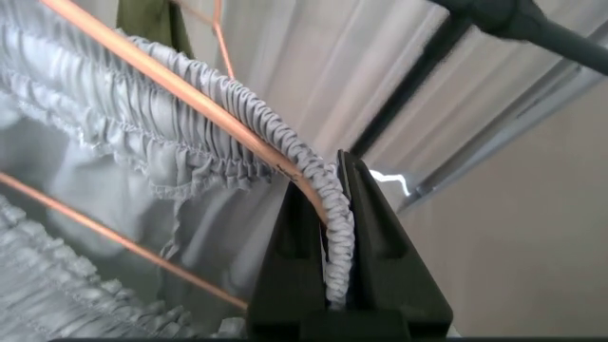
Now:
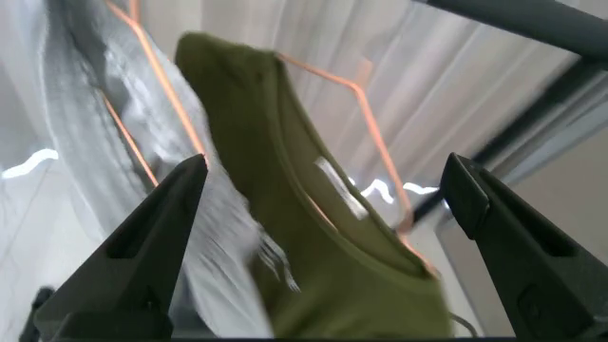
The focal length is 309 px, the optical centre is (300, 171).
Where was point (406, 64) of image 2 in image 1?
[363, 50]
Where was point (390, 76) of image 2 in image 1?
[349, 62]
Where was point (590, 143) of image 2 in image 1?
[533, 136]
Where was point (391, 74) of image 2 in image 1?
[350, 60]
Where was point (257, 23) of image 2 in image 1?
out of view
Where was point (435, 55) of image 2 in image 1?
[392, 42]
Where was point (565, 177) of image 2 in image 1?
[511, 167]
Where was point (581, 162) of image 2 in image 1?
[525, 154]
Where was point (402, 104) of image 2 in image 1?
[361, 90]
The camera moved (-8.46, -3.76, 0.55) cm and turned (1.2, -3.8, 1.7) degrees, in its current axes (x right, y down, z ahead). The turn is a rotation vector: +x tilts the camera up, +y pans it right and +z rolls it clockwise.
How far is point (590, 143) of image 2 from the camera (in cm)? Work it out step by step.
Same point in image 1: (533, 136)
Lens distortion: too large to triangulate
Estimated depth: about 106.3 cm
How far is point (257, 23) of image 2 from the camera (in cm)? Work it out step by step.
Same point in image 1: out of view, so can't triangulate
Estimated depth: about 89.0 cm
